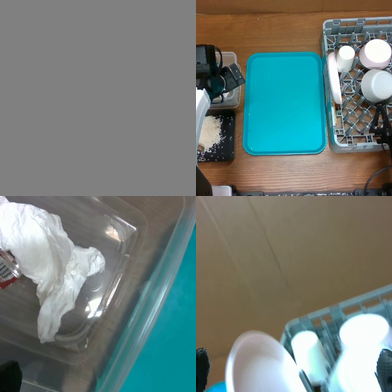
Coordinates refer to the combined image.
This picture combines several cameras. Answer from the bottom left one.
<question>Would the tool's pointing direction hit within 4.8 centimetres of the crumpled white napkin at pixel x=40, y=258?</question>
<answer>no</answer>
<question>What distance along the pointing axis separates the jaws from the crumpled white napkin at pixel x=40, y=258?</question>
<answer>9.1 centimetres</answer>
